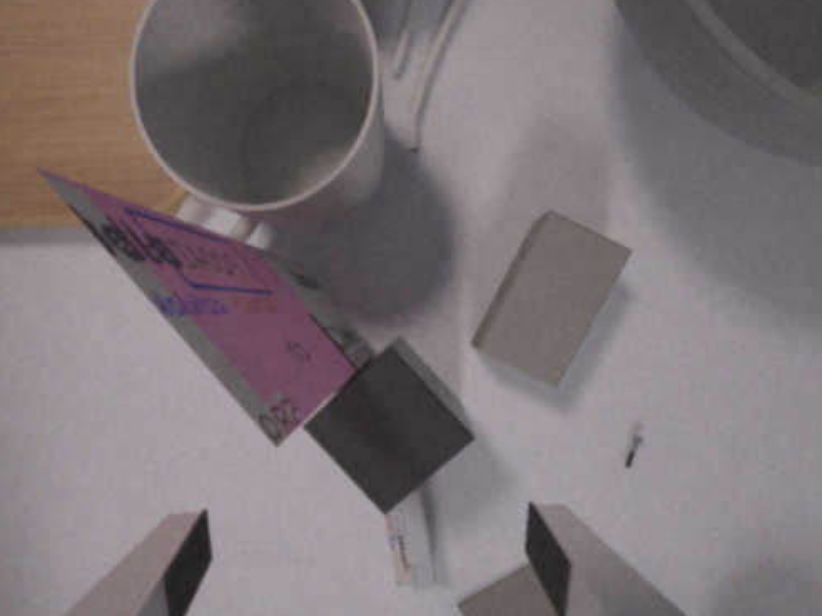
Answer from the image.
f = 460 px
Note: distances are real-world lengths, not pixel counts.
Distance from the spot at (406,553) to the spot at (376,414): 107 mm
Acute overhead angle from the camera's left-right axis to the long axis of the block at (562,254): 64 degrees
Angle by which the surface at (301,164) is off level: 0 degrees
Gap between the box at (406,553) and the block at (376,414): 12 mm
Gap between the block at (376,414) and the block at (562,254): 26 mm
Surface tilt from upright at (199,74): 3 degrees
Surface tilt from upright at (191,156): 3 degrees
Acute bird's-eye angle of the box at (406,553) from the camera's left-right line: 79 degrees
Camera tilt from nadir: 1 degree
